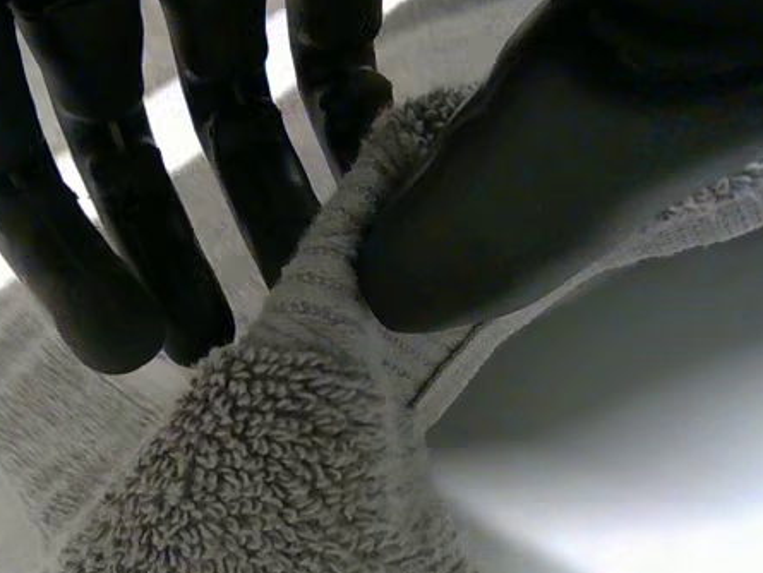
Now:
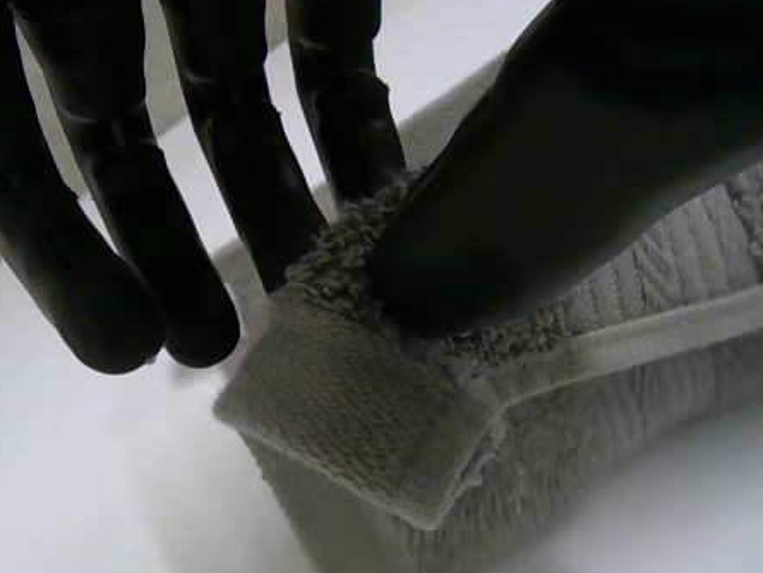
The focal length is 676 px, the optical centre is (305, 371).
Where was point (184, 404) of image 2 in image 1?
out of view
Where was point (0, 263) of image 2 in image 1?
out of view
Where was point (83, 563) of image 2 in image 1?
out of view
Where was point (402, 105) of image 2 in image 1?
hidden
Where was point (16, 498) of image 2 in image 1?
out of view
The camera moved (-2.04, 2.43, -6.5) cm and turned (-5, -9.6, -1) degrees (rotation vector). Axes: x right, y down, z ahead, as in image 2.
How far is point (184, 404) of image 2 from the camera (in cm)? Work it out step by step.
Same point in image 1: out of view, so can't triangulate
Estimated depth ≈ 32.1 cm
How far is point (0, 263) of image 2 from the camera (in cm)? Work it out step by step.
Same point in image 1: out of view, so can't triangulate
Estimated depth ≈ 65.8 cm
